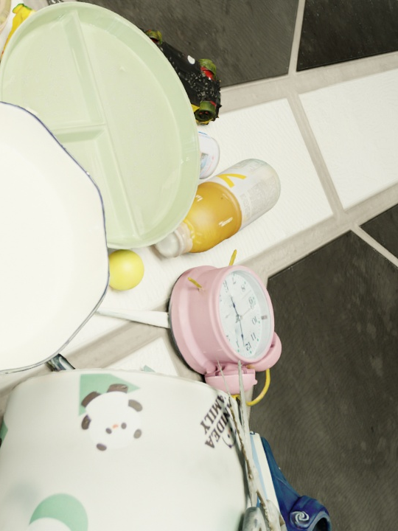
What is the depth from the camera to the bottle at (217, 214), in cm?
74.5
